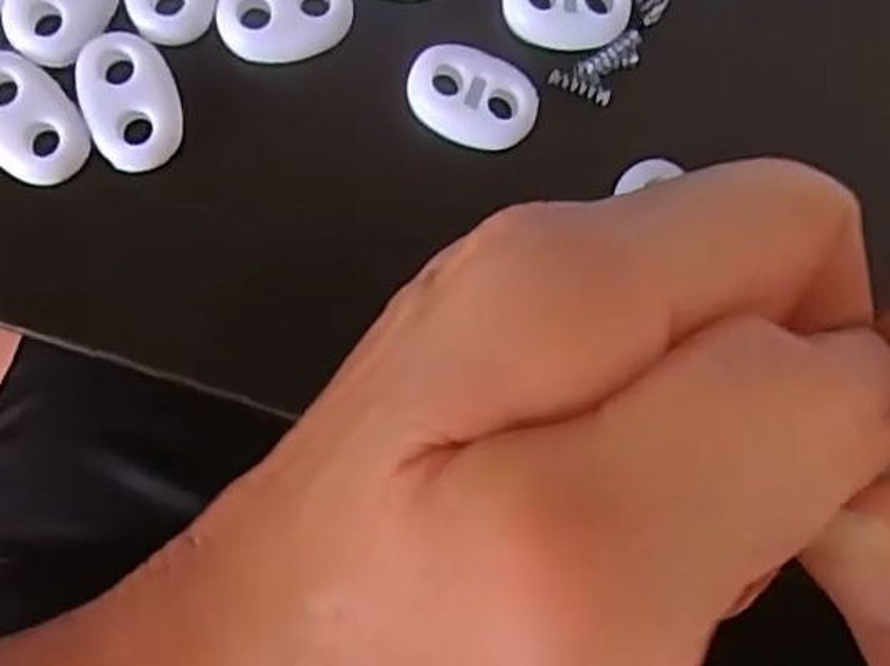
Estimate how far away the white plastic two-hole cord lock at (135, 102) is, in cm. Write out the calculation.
Opposite edges: (128, 33), (129, 173)
Physical size ≈ 2.3 cm
Size in the image = √((129 − 128)² + (173 − 33)²) = 140 px
Focal length ≈ 950 px
Distance = focal length × physical size / size in the image = 950 × 2.3 / 140 = 15.6 cm
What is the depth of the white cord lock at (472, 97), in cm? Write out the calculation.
Opposite edges: (406, 97), (538, 98)
Physical size ≈ 2.3 cm
Size in the image = √((538 − 406)² + (98 − 97)²) = 132 px
Distance = focal length × physical size / size in the image = 950 × 2.3 / 132 = 16.6 cm
